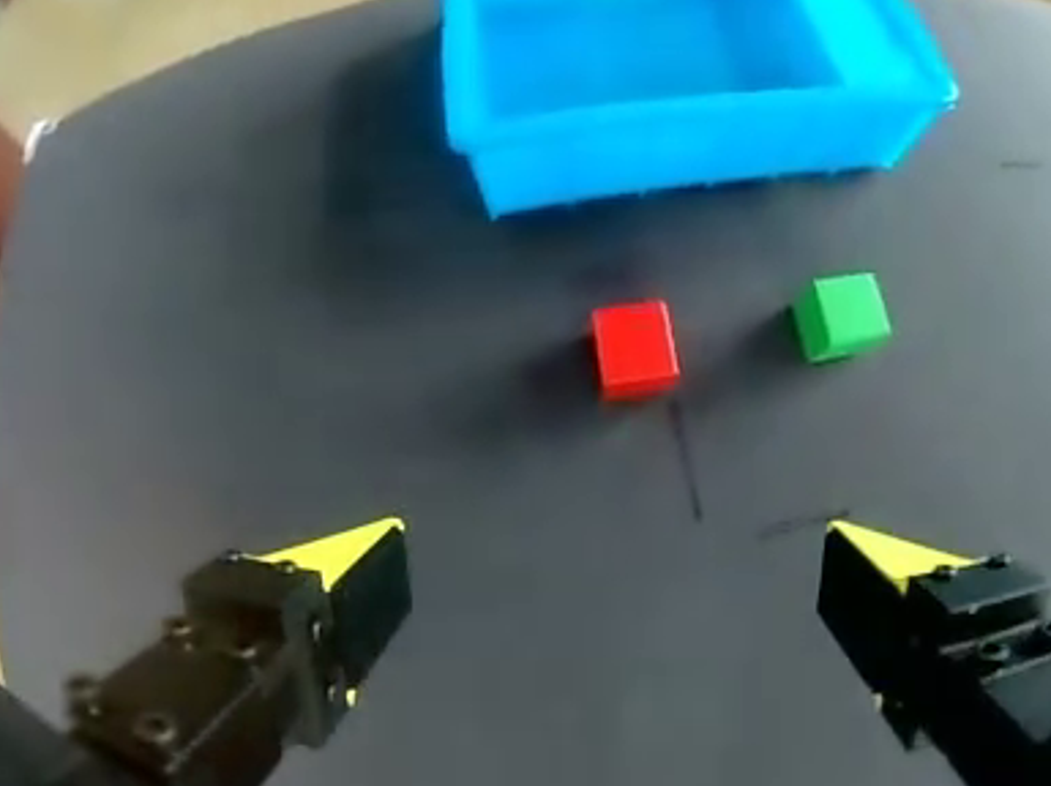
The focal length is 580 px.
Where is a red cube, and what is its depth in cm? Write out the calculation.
Position in the image: (631, 334)
Endpoints: (598, 357), (671, 344)
Size in the image = sqrt((671 - 598)**2 + (357 - 344)**2) = 74 px
True size ~ 2.8 cm
Distance = focal length * true size / size in the image = 580 * 2.8 / 74 = 21.9 cm
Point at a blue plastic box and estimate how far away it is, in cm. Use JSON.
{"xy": [637, 36], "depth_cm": 30.2}
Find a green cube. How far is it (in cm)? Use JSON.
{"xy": [839, 315], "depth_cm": 22.4}
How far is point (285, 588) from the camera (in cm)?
6.7
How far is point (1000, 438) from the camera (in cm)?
23.8
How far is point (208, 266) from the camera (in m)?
0.258
